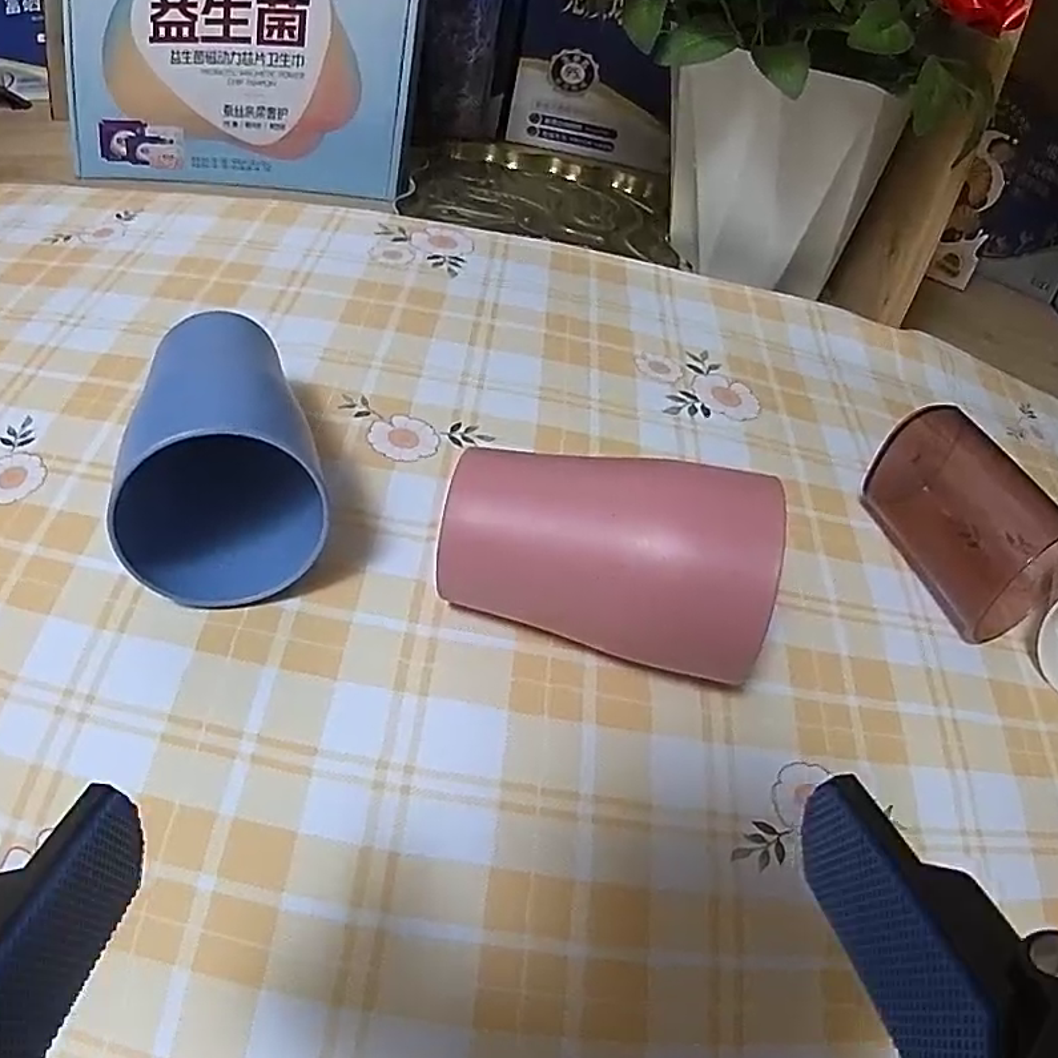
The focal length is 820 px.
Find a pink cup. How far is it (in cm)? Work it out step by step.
Position in the image: (654, 563)
Edges: (442, 519), (777, 586)
Apparent span = sqrt((777 - 442)^2 + (586 - 519)^2) = 342 px
Physical span ≈ 10.4 cm
Depth = focal length * physical span / apparent span = 820 * 10.4 / 342 = 24.9 cm
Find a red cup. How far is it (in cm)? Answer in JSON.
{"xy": [986, 539], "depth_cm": 29.0}
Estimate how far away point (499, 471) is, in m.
0.258
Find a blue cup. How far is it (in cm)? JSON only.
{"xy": [217, 498], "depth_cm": 29.3}
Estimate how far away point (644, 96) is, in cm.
65.4
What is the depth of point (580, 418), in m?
0.375
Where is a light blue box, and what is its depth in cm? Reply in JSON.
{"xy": [240, 35], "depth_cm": 48.2}
